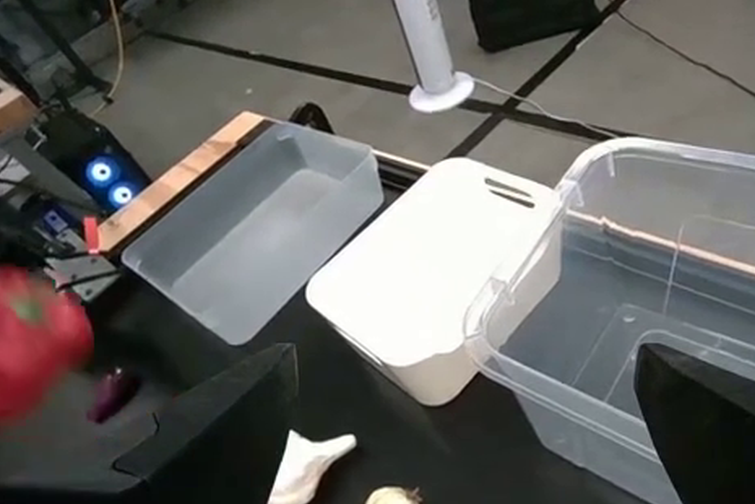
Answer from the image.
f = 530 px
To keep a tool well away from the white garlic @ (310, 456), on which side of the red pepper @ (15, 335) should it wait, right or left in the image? left
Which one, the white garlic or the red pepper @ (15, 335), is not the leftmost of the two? the white garlic
